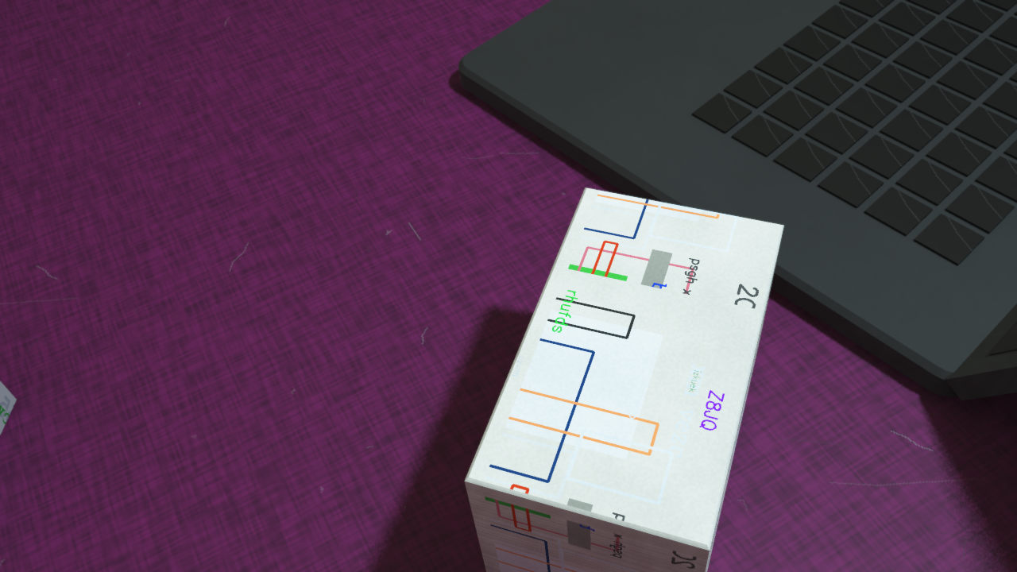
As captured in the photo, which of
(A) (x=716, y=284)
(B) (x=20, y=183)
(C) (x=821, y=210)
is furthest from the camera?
(B) (x=20, y=183)

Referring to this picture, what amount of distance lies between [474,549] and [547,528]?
0.193 feet

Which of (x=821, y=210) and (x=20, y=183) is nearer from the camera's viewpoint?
(x=821, y=210)

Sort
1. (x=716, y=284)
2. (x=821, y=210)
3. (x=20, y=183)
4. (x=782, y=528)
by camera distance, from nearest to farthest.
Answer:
(x=716, y=284) → (x=782, y=528) → (x=821, y=210) → (x=20, y=183)

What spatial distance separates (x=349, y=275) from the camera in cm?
34.4

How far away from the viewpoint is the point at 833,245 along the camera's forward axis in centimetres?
32.0

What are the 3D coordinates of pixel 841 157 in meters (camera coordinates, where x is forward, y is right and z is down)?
(0.346, 0.120, -0.046)

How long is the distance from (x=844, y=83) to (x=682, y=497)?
0.22 meters

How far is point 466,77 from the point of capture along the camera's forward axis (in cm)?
39.5

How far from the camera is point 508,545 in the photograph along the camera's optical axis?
0.24 m

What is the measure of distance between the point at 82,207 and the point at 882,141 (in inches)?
12.08

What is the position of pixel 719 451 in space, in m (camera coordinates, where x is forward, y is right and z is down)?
(0.217, 0.048, 0.038)

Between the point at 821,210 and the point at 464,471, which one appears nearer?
the point at 464,471

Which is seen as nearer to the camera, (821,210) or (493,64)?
(821,210)

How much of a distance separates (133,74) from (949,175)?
0.34 metres

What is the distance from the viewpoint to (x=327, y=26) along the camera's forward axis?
0.44m

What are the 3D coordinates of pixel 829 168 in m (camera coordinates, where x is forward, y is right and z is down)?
(0.343, 0.115, -0.042)

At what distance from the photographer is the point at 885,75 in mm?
370

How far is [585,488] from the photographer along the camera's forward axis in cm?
21.3

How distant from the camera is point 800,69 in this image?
1.236 ft

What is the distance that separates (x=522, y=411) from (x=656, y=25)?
0.23 meters

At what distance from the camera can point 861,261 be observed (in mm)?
315

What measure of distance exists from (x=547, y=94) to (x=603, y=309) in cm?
15.9
